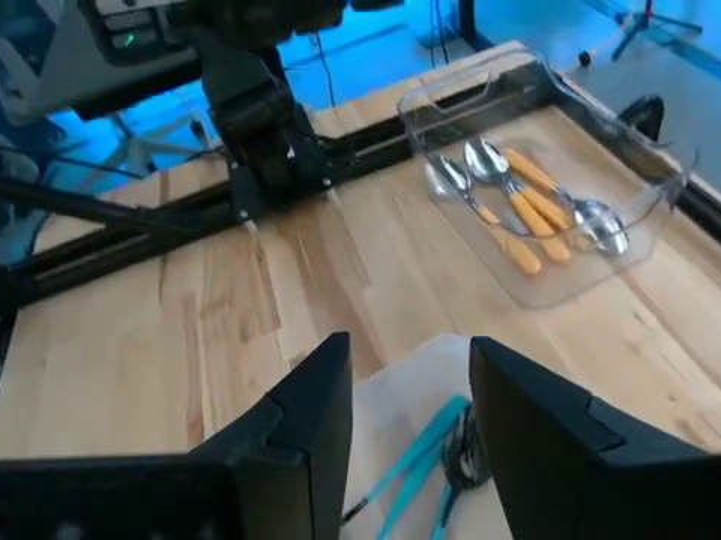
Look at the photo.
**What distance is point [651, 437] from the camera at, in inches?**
That's 2.4in.

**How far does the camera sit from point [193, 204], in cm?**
Looks like 63.4cm.

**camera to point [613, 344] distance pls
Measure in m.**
Its depth is about 0.394m.

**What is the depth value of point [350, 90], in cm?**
Approximately 240.2cm.

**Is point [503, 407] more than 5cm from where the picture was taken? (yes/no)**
yes

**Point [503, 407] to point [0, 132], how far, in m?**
Best guess: 1.939m.

